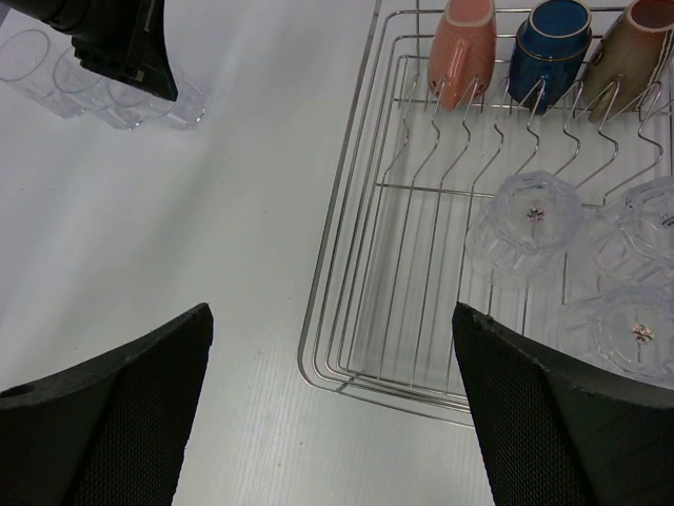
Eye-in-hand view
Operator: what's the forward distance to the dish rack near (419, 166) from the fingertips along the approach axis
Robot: 0.290 m.
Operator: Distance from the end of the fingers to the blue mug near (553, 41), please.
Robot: 0.350 m.
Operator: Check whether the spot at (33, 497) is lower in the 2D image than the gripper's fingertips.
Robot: Yes.
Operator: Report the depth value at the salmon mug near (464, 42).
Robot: 0.374 m.
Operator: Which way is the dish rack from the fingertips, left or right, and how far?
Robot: Right 0.098 m.
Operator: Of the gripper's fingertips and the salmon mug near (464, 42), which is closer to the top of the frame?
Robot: The salmon mug near (464, 42).
